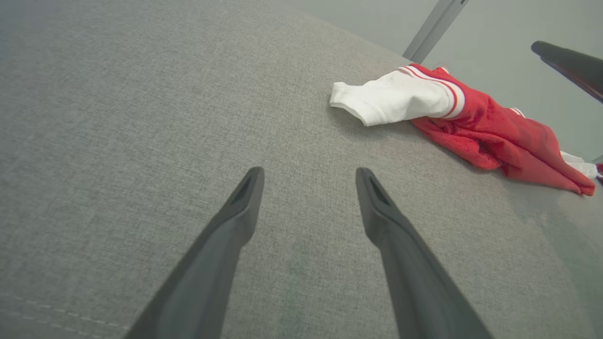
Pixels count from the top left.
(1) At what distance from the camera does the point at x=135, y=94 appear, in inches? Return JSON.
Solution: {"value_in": 6.2}
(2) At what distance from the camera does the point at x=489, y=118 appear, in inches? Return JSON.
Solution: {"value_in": 8.8}
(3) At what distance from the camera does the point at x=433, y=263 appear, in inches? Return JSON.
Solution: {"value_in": 2.5}
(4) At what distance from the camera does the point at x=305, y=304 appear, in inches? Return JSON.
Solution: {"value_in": 5.1}
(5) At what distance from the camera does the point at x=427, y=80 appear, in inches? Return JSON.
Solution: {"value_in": 8.3}
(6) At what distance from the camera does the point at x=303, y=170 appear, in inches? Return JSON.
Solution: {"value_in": 6.6}
